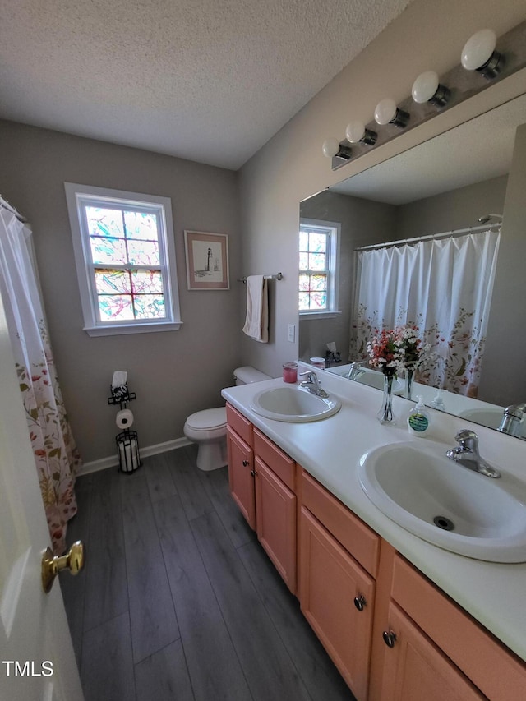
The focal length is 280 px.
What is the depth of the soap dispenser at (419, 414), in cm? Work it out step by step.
Opposite edges: (416, 403), (425, 432)
Physical span: about 12.0 cm
Span in pixels = sqrt((425 - 416)^2 + (432 - 403)^2) = 30 px
Distance from the camera = focal length * physical span / span in pixels = 280 * 12.0 / 30 = 112.0 cm
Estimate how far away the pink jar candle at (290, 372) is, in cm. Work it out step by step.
Opposite edges: (289, 362), (289, 383)
Physical span: about 13.5 cm
Span in pixels = 383 - 362 = 21 px
Distance from the camera = focal length * physical span / span in pixels = 280 * 13.5 / 21 = 180.0 cm
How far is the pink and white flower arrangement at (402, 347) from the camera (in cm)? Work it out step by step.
Opposite edges: (366, 349), (430, 349)
Physical span: about 26.9 cm
Span in pixels = 430 - 366 = 64 px
Distance from the camera = focal length * physical span / span in pixels = 280 * 26.9 / 64 = 117.7 cm
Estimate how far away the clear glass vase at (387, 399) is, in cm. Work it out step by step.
Opposite edges: (386, 375), (386, 423)
Physical span: about 20.8 cm
Span in pixels = 423 - 375 = 48 px
Distance from the camera = focal length * physical span / span in pixels = 280 * 20.8 / 48 = 121.3 cm
